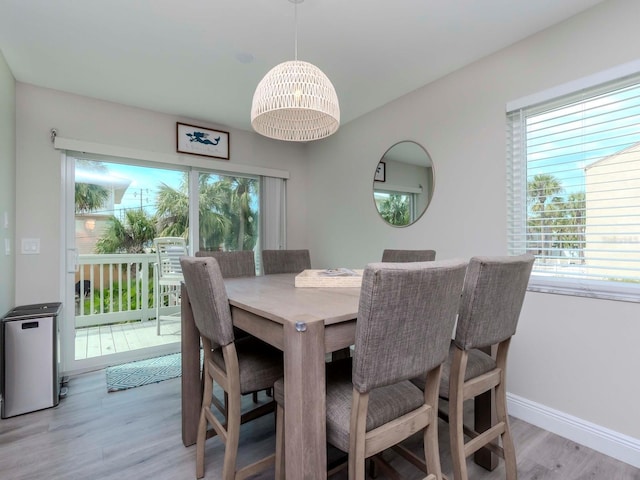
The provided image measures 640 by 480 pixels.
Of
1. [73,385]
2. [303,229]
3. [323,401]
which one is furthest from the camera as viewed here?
[303,229]

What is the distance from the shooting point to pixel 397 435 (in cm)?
106

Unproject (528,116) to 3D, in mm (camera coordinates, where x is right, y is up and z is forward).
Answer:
(1346, 797, 2090)

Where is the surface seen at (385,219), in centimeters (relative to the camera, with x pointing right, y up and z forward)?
(62, 19, 306)

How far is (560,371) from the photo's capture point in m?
1.91

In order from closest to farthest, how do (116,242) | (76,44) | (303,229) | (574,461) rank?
(574,461)
(76,44)
(116,242)
(303,229)

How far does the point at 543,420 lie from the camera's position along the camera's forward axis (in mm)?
1962

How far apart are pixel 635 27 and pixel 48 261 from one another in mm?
4191

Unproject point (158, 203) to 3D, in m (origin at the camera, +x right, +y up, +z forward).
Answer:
(-1.73, 0.39, 3.47)

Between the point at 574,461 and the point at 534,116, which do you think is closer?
the point at 574,461

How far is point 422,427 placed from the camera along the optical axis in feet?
3.69

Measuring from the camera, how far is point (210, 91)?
2.75 meters

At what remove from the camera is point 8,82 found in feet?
7.66

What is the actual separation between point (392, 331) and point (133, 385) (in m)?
2.49

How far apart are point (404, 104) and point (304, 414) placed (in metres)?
2.66

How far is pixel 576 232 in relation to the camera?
74.9 inches

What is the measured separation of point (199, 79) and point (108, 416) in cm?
249

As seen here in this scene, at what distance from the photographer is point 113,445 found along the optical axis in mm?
1805

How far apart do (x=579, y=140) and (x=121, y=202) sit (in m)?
3.79

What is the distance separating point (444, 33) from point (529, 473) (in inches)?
96.6

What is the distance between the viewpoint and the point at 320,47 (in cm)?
212

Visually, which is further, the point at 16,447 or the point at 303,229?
the point at 303,229

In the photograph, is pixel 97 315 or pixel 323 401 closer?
pixel 323 401
